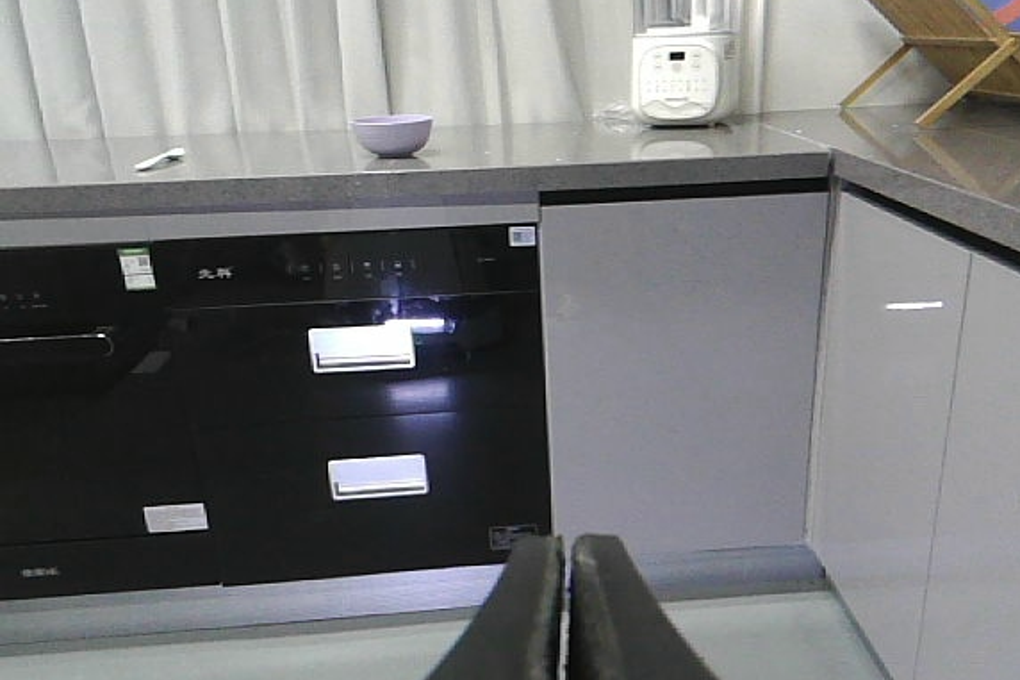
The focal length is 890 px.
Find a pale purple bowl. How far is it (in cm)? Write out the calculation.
Position in the image: (394, 136)
Endpoints: (355, 136), (428, 136)
Size in the image = 428 − 355 = 73 px
Actual size ≈ 11.5 cm
Distance from the camera = focal length × actual size ÷ size in the image = 890 × 11.5 ÷ 73 = 140.2 cm
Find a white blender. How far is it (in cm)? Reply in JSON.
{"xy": [687, 61], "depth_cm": 164.6}
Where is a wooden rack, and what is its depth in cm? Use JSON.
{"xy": [963, 41], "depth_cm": 155.1}
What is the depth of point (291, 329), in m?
1.375
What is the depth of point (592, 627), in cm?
9.5
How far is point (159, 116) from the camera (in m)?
1.792
